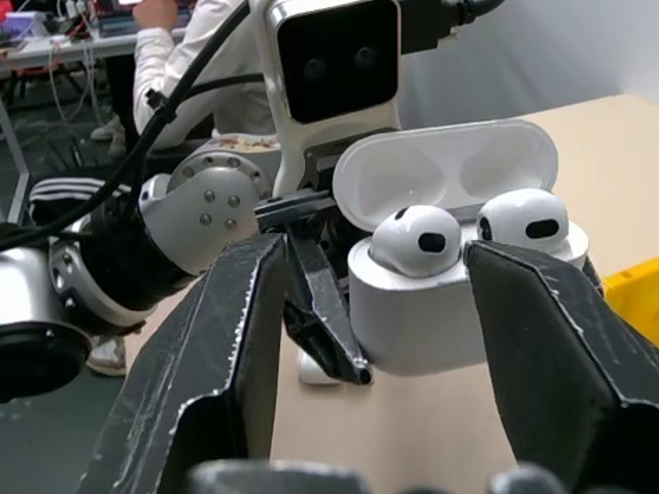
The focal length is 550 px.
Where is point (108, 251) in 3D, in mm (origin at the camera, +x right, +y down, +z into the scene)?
(-109, 2, 271)

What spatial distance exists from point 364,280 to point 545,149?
0.062 meters

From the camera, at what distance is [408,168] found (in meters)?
0.148

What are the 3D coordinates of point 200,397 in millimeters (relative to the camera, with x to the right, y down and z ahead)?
(-13, 16, 58)

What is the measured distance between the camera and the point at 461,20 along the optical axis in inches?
7.17

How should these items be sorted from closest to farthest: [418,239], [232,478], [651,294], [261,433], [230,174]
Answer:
[232,478], [261,433], [418,239], [230,174], [651,294]

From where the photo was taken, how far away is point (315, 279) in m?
0.152

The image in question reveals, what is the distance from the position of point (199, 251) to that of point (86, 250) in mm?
56

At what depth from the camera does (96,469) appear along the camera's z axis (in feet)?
0.179

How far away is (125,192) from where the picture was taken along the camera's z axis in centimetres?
27.8

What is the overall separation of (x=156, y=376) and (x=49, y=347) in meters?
0.243

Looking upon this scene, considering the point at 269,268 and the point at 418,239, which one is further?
the point at 418,239

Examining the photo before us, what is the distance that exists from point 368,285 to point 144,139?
6.00 inches

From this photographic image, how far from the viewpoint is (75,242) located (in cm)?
27.5

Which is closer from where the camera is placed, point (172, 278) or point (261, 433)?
point (261, 433)

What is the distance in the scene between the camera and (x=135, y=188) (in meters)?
0.266

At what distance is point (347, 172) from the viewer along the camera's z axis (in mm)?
151

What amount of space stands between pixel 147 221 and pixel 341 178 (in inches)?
5.84

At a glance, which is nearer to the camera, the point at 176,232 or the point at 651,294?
the point at 176,232

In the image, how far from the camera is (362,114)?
0.597 ft

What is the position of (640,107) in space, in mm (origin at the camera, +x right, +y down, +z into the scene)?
(462, -207, 791)

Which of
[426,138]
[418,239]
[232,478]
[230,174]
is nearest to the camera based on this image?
[232,478]
